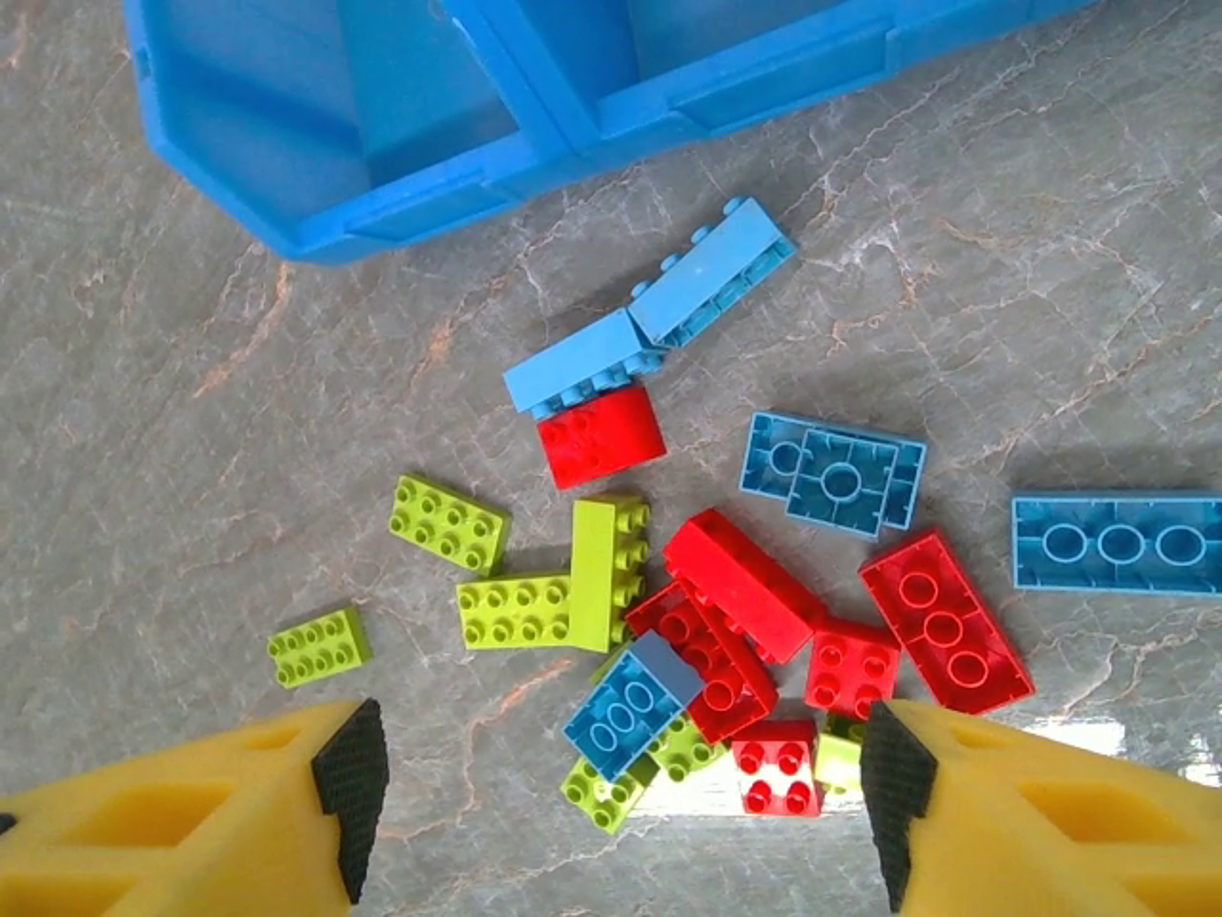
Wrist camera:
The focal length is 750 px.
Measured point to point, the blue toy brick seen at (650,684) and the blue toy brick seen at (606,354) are 13.2cm apart.
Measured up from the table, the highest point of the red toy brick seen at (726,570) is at 3.2cm.
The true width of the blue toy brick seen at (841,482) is 3.1cm.
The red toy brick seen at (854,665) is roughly 3.0cm across.
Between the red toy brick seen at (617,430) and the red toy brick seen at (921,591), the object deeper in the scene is the red toy brick seen at (617,430).
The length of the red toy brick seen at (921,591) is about 6.4cm.
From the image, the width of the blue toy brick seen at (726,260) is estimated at 2.7cm.
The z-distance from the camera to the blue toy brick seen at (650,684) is 29.4cm.
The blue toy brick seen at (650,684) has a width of 3.2cm.
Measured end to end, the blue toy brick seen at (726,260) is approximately 6.3cm.
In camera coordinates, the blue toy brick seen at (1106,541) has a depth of 24.7cm.
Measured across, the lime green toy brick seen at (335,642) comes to 2.9cm.
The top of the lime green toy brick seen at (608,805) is 2.4cm above the table.
